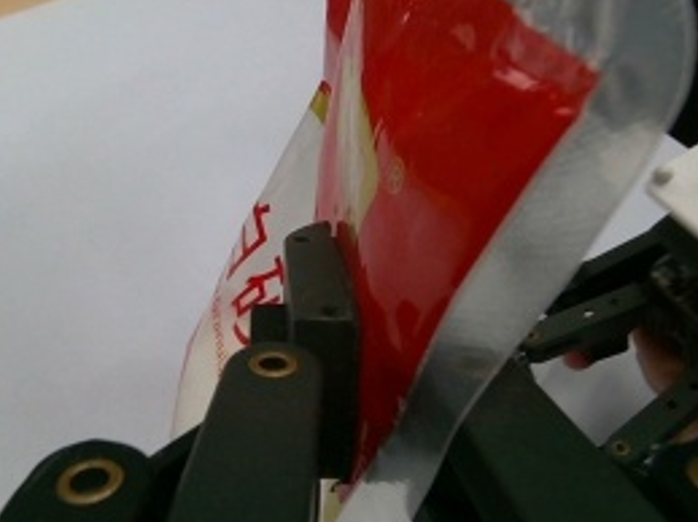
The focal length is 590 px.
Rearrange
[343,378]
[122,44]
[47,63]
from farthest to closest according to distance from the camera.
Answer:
1. [122,44]
2. [47,63]
3. [343,378]

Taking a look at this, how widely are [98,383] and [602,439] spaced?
0.877ft

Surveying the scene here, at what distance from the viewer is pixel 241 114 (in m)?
0.37

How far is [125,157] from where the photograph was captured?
317 mm

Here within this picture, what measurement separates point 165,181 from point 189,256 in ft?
0.17

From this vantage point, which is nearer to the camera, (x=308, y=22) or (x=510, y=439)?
(x=510, y=439)

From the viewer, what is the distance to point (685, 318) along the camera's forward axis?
0.22m

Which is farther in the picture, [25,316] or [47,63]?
[47,63]

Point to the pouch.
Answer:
[462,168]

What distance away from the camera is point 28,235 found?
0.27m

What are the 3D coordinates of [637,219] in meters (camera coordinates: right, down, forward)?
(0.210, -0.031, 0.459)

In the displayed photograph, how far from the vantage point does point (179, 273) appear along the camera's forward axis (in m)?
0.29

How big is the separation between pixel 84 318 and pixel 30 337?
0.080 feet

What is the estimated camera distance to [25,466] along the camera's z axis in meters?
0.21

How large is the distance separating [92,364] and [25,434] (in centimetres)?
3.9

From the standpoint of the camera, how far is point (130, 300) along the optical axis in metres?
0.27

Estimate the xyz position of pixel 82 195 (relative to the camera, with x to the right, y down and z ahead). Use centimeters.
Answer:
(-14.0, -3.5, 29.2)

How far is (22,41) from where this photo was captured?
33.6 centimetres
